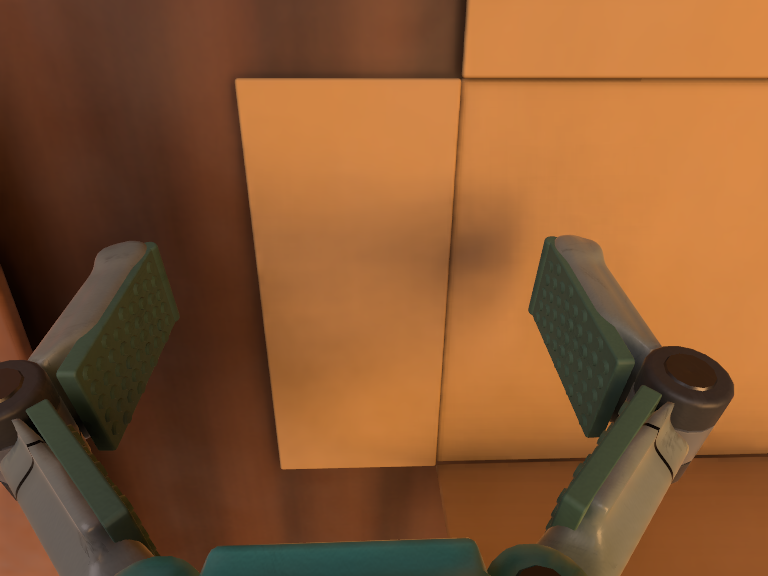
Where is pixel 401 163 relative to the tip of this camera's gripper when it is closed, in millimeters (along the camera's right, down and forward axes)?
(13, -32, 9)

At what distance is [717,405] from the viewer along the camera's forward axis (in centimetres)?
8.7

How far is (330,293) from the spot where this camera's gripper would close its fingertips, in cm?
2.9

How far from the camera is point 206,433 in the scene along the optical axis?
0.636 ft

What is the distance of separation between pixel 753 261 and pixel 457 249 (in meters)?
0.10

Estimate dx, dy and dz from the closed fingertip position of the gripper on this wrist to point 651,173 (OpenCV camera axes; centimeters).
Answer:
(8.7, -3.0, 1.5)

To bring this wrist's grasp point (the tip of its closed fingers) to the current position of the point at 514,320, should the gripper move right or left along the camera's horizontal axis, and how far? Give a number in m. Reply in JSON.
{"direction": "right", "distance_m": 0.052}

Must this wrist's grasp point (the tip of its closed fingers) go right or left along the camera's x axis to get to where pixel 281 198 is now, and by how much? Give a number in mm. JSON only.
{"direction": "left", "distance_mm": 22}

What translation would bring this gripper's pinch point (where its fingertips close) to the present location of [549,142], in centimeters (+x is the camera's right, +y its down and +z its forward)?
(5.5, -3.8, 1.0)

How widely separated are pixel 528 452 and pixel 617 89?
0.13 m

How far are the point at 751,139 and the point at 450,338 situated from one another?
0.348 feet

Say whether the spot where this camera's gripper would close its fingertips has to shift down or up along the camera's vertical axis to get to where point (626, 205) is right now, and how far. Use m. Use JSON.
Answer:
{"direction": "up", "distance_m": 0.022}

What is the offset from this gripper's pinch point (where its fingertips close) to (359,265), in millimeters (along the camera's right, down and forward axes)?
(0, -4, 23)

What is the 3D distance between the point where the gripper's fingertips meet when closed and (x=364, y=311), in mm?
32

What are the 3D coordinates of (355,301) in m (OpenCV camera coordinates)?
(-0.009, 0.004, 0.165)

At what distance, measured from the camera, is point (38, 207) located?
15.2 cm

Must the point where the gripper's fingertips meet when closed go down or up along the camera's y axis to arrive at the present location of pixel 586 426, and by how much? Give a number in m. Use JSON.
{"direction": "down", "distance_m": 0.033}

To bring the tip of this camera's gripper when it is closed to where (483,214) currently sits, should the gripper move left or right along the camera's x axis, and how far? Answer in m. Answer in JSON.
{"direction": "right", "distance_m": 0.038}

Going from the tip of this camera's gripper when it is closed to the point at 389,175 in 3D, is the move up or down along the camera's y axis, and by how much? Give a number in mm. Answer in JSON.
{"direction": "up", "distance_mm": 29}

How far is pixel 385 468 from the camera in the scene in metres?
0.20
